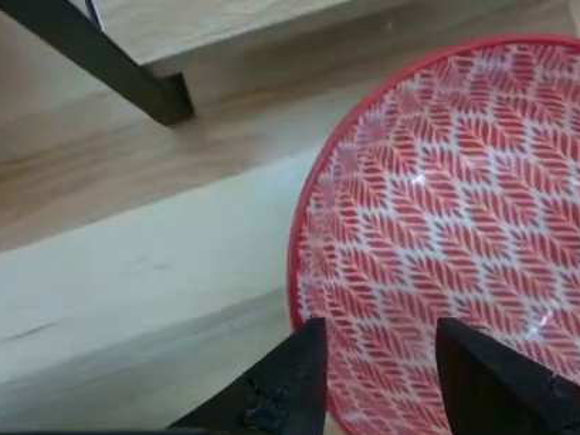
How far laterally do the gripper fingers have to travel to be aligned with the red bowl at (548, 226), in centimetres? It comes to 5.4 cm to the right.
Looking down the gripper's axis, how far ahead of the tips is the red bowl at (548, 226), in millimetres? I'd say 39 mm.
